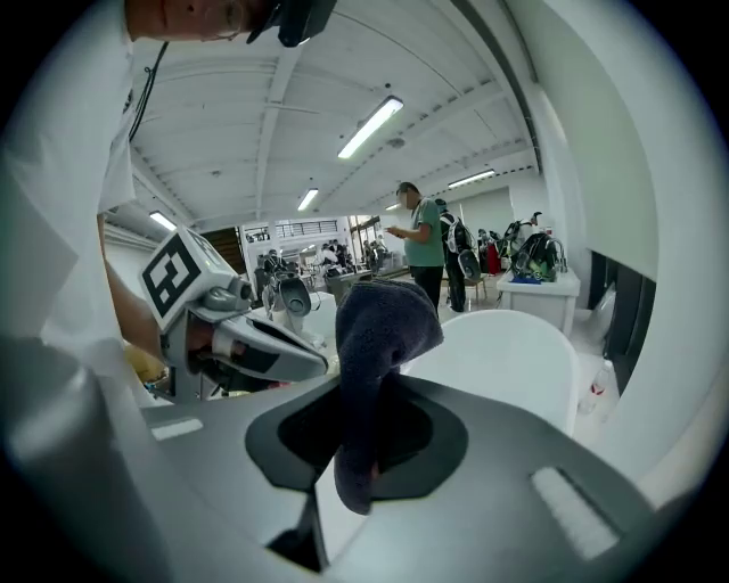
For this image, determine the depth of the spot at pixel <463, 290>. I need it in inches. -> 95.7
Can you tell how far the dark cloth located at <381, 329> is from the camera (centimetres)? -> 8.9
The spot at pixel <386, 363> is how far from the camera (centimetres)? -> 8.8
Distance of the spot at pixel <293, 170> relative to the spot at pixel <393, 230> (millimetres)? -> 2511
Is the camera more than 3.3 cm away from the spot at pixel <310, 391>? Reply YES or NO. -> YES.
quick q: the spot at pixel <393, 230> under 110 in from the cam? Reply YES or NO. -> YES.
